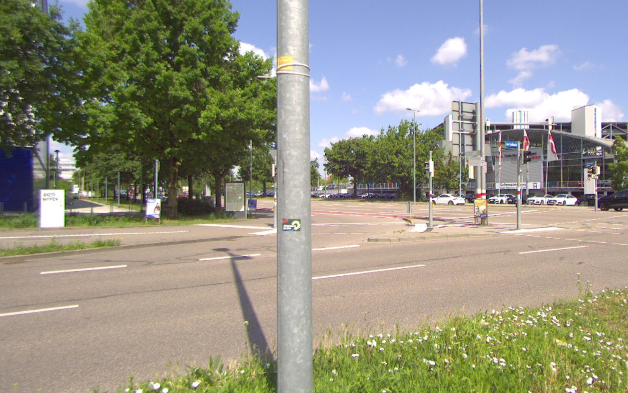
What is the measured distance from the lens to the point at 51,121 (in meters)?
22.5

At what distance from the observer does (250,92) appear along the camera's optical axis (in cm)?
2612

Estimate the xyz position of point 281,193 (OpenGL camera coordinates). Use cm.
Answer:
(-16, 1, -211)

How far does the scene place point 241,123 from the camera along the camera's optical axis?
969 inches

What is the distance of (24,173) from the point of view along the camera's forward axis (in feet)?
108

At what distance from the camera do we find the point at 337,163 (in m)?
71.8

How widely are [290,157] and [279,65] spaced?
17.8 inches

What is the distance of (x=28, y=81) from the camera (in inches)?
756

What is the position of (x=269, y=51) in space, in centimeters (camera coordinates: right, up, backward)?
(-22, 72, -213)

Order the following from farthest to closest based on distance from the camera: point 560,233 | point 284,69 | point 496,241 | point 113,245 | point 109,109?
point 109,109
point 560,233
point 113,245
point 496,241
point 284,69

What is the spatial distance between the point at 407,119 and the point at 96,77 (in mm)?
53794

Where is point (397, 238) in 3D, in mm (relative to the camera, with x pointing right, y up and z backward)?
(2517, -1204, -12281)

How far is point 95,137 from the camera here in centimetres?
2559

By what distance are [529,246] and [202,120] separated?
16737mm

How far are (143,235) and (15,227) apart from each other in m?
6.13

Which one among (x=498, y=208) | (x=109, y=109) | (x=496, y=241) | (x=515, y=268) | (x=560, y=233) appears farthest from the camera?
(x=498, y=208)

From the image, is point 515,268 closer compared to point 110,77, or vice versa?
point 515,268

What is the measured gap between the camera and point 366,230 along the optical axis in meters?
15.8

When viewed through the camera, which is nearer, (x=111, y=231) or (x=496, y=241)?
(x=496, y=241)

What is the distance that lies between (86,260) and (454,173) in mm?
52539

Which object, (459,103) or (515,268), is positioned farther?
(459,103)

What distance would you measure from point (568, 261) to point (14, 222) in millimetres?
18598

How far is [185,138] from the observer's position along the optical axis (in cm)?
2657
